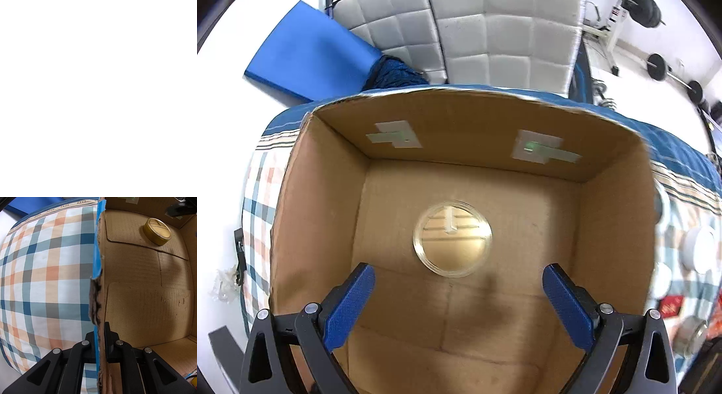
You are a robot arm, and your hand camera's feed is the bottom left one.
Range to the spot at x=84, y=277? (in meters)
0.165 m
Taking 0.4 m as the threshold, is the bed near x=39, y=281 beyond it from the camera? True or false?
False
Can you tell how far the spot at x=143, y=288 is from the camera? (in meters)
0.154 m
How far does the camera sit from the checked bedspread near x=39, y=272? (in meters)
0.169 m
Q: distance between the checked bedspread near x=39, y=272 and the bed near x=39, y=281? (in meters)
0.020 m
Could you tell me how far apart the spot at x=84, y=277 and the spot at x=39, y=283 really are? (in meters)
0.099 m
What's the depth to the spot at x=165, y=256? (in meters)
0.157 m
